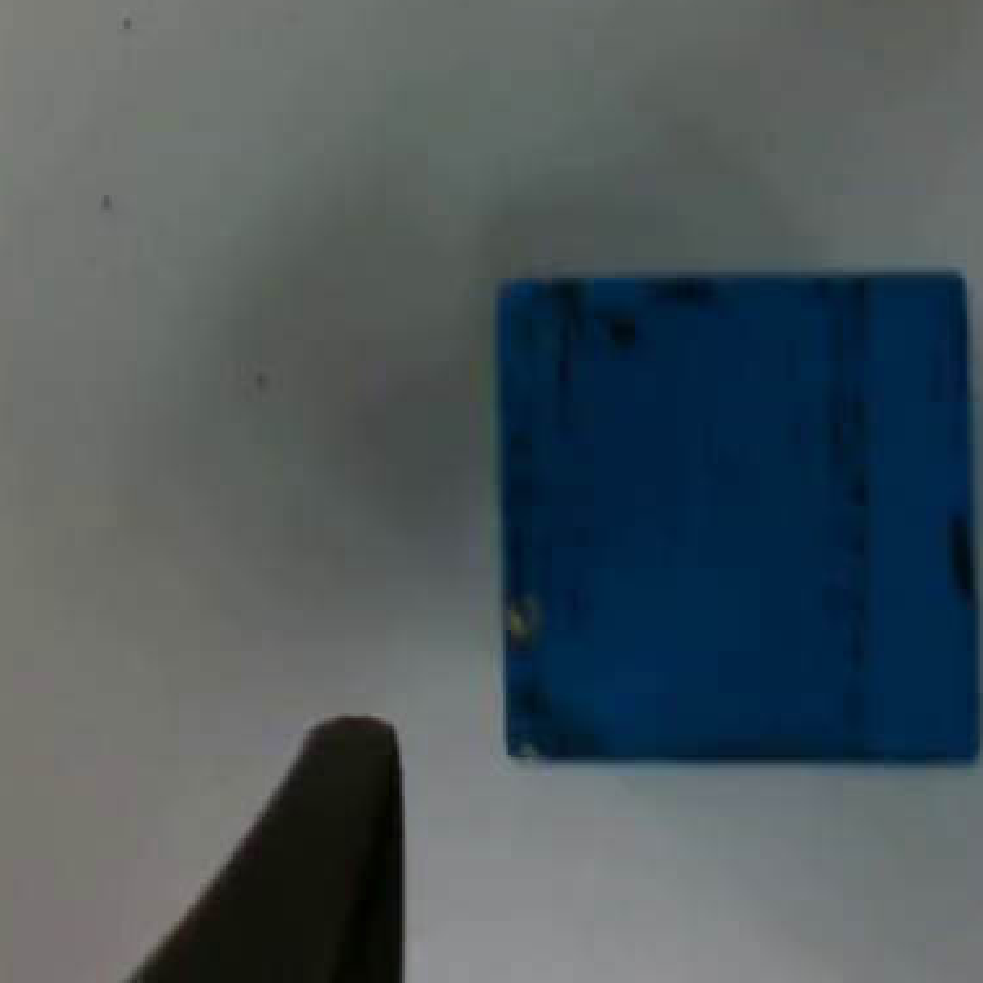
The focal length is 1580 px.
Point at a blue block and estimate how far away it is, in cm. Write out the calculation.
Location: (737, 452)
Opposite edges: (736, 277), (741, 759)
Apparent size = √((741 - 736)² + (759 - 277)²) = 482 px
True size ≈ 5.2 cm
Depth = focal length × true size / apparent size = 1580 × 5.2 / 482 = 17.0 cm
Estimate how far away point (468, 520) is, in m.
0.220
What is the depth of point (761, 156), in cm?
21.9
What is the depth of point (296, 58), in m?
0.220
